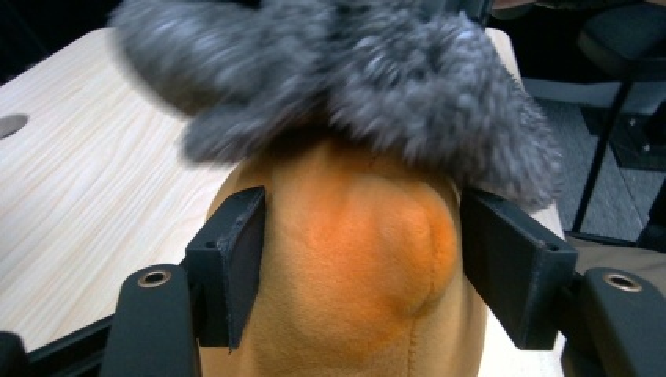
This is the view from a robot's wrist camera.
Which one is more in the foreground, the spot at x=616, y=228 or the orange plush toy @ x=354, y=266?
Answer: The orange plush toy @ x=354, y=266
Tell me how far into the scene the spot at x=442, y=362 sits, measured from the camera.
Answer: 8.0 centimetres
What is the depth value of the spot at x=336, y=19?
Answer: 7.9 centimetres
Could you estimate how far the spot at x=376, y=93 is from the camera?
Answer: 7.9 centimetres
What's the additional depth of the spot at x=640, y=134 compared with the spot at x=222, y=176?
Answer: 87.1 centimetres
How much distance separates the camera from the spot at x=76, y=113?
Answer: 35.9 centimetres
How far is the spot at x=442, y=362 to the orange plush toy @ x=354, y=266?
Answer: 3.2 centimetres
